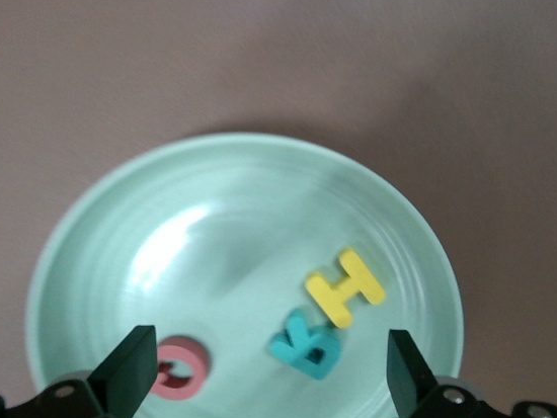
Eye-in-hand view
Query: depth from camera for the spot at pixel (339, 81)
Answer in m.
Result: 0.182 meters.
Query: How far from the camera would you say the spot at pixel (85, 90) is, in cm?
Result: 18.6 centimeters.
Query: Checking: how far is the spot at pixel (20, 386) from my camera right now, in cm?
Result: 22.2 centimeters.
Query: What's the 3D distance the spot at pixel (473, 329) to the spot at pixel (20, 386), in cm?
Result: 24.9 centimeters.
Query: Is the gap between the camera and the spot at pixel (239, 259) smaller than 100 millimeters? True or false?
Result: False.
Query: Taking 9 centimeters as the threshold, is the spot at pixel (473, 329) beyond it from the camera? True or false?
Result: True.
